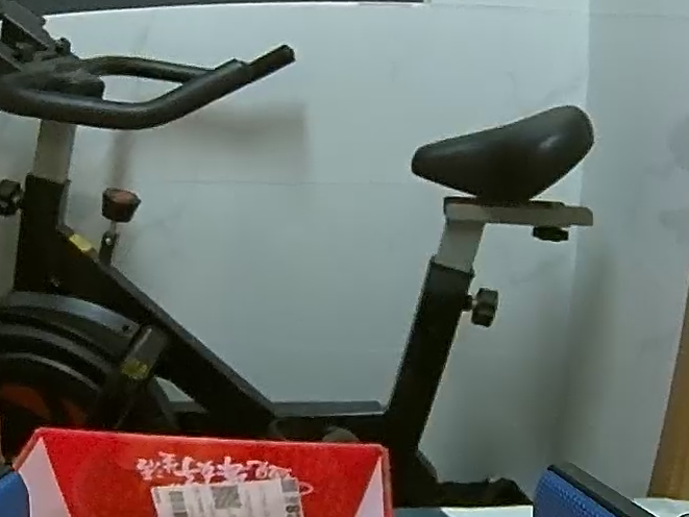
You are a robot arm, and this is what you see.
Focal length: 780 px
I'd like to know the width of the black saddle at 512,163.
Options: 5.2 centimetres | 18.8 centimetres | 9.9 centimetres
9.9 centimetres
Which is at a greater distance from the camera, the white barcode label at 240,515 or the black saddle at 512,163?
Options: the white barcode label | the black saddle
the black saddle
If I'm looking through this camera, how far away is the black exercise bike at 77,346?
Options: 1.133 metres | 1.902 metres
1.133 metres
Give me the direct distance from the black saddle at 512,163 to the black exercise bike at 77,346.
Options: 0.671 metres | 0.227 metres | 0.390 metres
0.671 metres
